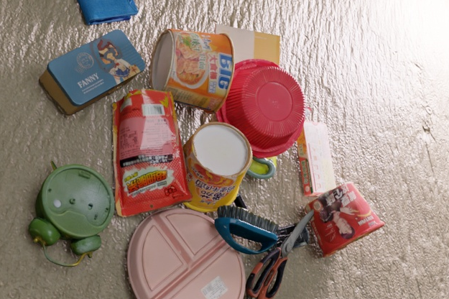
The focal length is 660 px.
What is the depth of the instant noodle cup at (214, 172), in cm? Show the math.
Endpoints: (213, 121), (212, 211)
Physical span ≈ 15.6 cm
Span in pixels = √((213 - 212)² + (211 - 121)²) = 90 px
Depth = focal length × physical span / span in pixels = 660 × 15.6 / 90 = 114.4 cm
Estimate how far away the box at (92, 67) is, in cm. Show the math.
Endpoints: (48, 96), (134, 46)
Physical span ≈ 16.5 cm
Span in pixels = √((134 - 48)² + (96 - 46)²) = 99 px
Depth = focal length × physical span / span in pixels = 660 × 16.5 / 99 = 110.0 cm
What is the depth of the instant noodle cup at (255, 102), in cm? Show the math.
Endpoints: (261, 59), (261, 157)
Physical span ≈ 18.4 cm
Span in pixels = 157 - 59 = 98 px
Depth = focal length × physical span / span in pixels = 660 × 18.4 / 98 = 123.9 cm
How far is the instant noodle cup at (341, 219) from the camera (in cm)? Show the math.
Endpoints: (322, 256), (384, 222)
Physical span ≈ 13.9 cm
Span in pixels = √((384 - 322)² + (256 - 222)²) = 71 px
Depth = focal length × physical span / span in pixels = 660 × 13.9 / 71 = 129.2 cm
